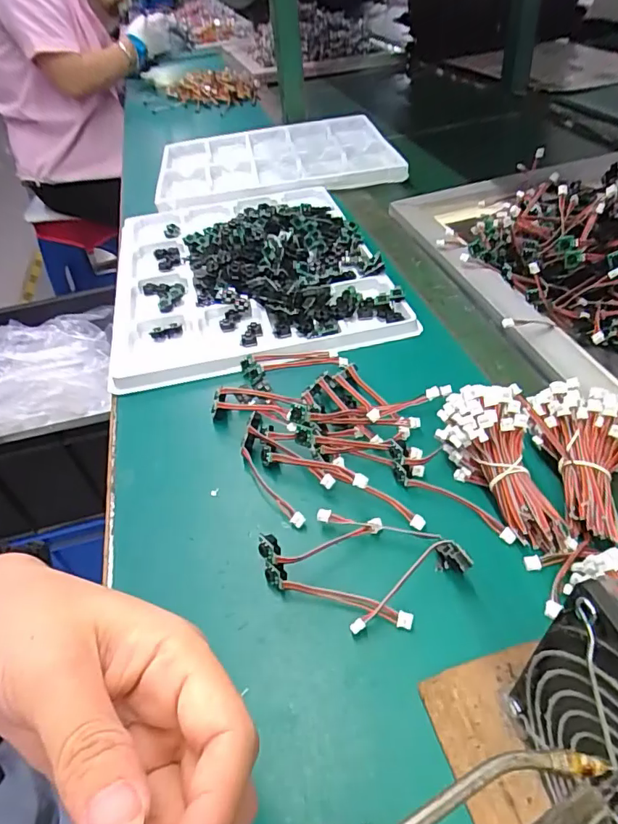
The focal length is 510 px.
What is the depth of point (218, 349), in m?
0.553
